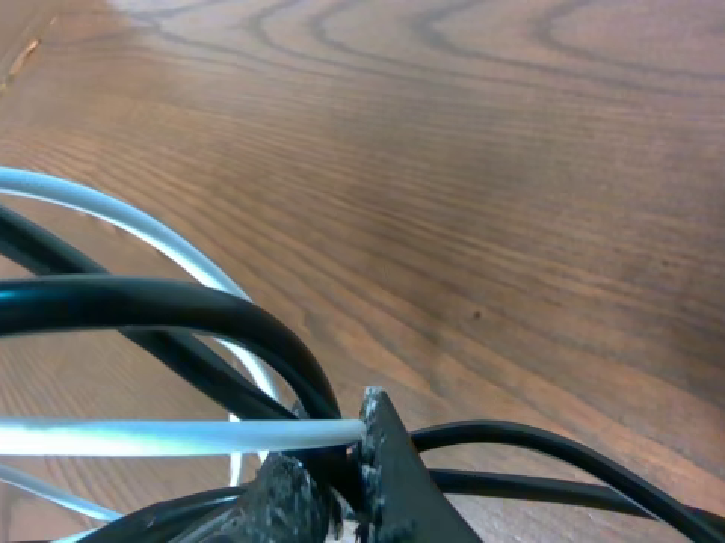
Input: Depth check: is the spot at (387, 493) in front of the spot at (310, 116) from the camera's point of view?
Options: No | Yes
Output: Yes
Input: what is distance between the spot at (512, 118) and the spot at (707, 94)
Options: 95 millimetres | 63 millimetres | 213 millimetres | 142 millimetres
Output: 95 millimetres
Input: i need the depth for the spot at (284, 70)
Options: 798 millimetres | 425 millimetres
Output: 425 millimetres
Input: What distance is the spot at (355, 213) from the camera at?
Options: 324 millimetres | 627 millimetres
Output: 324 millimetres
Input: What distance is the spot at (123, 475) from the camera at?
Options: 601 millimetres | 318 millimetres
Output: 318 millimetres
Input: How much more distant from the viewpoint is the spot at (512, 118) than the spot at (707, 94)?
Options: 44 millimetres | 64 millimetres | 92 millimetres
Output: 44 millimetres
